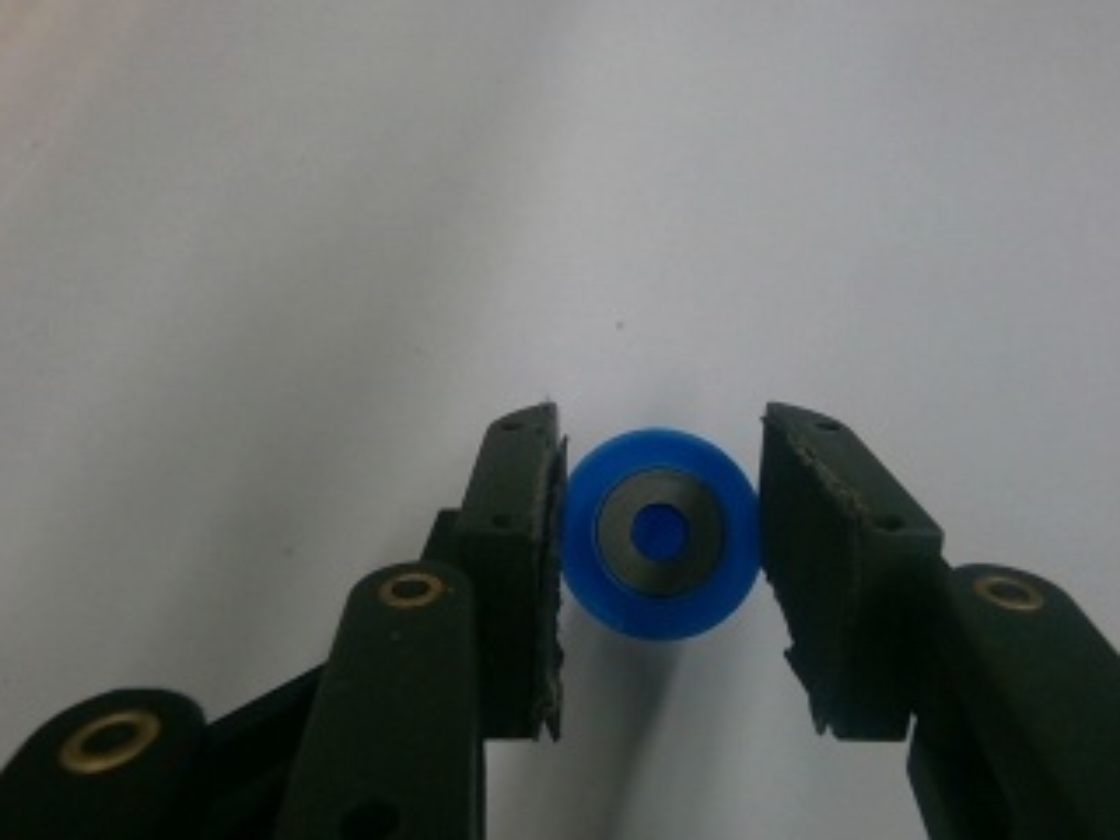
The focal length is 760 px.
Operator: Width across the small blue washer at (659, 607), please. Answer in a sentence.
Robot: A gripper closing on the small blue washer at (659, 607) needs an opening of about 0.9 inches.
